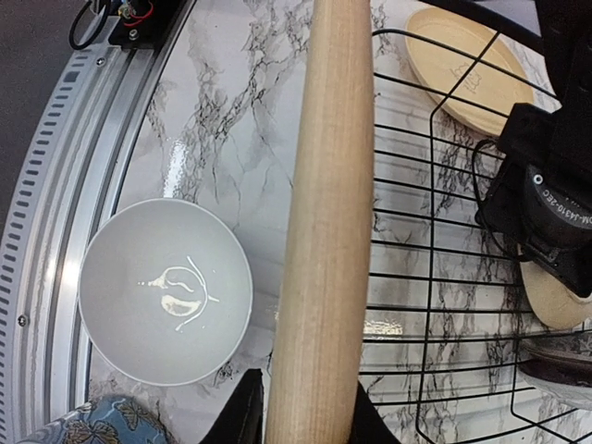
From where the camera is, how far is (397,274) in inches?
10.48

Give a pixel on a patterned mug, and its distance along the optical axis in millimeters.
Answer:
(83,424), 145 millimeters

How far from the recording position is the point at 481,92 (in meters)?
0.33

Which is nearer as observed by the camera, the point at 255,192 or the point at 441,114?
the point at 255,192

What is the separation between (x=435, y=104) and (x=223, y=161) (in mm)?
239

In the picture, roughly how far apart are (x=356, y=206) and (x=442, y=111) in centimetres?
31.5

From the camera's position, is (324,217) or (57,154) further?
(57,154)

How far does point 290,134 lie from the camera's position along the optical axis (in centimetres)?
28.4

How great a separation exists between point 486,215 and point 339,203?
0.652 ft

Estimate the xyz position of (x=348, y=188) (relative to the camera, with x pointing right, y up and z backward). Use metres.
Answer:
(0.013, 0.007, -0.068)

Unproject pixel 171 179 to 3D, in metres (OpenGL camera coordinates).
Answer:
(-0.101, 0.034, -0.262)

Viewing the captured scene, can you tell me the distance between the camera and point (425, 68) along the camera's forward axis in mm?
326

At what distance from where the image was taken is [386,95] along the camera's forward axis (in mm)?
309

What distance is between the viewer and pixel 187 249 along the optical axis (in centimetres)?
22.5

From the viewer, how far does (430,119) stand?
308 mm

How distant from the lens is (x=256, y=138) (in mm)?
279

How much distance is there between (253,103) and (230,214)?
11.0 cm

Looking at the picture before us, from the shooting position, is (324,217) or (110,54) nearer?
(324,217)
